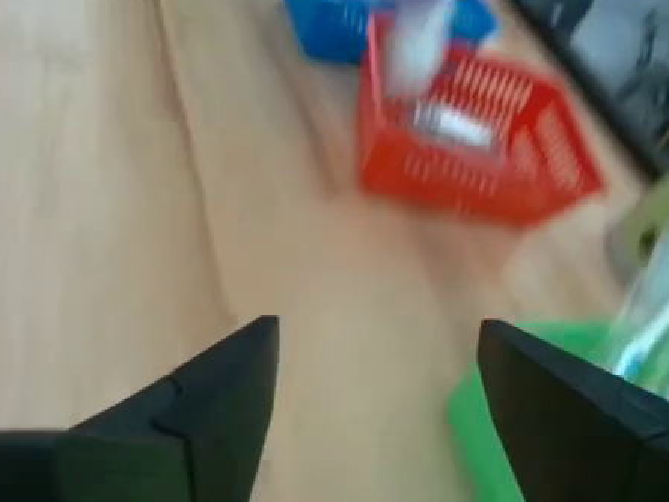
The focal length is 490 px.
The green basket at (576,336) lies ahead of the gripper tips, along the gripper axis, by 9.2 cm.
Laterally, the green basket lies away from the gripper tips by 9.2 cm right.
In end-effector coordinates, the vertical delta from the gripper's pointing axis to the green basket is 5.5 cm down.
